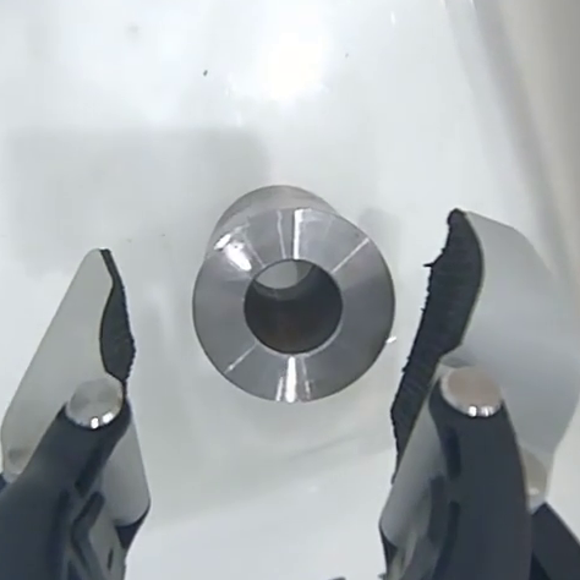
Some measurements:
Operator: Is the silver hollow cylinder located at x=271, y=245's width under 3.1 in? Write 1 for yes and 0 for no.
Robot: 1
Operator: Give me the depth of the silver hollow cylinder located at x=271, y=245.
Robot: Approximately 4.3 in.
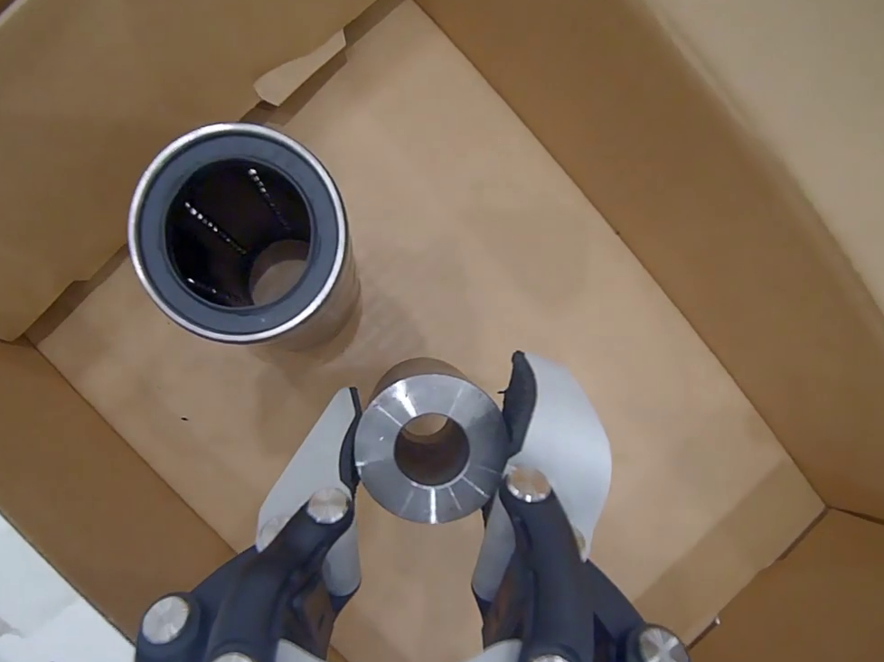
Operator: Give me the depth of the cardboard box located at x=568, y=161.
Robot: Approximately 6.0 in.
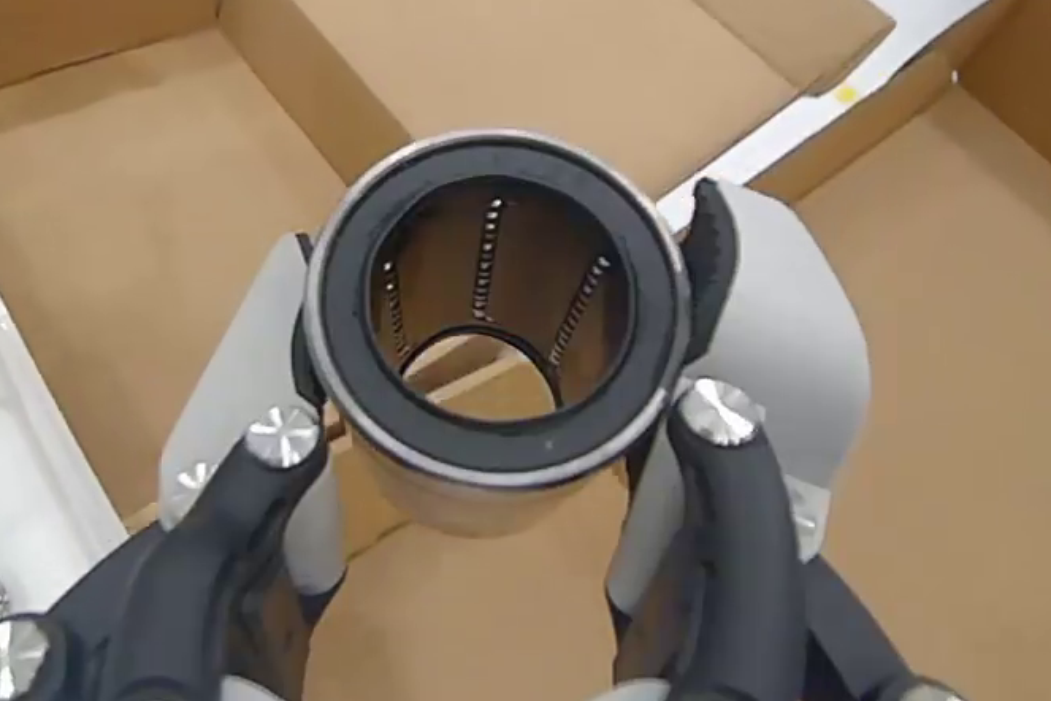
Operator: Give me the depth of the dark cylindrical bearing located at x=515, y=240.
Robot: Approximately 4.7 in.
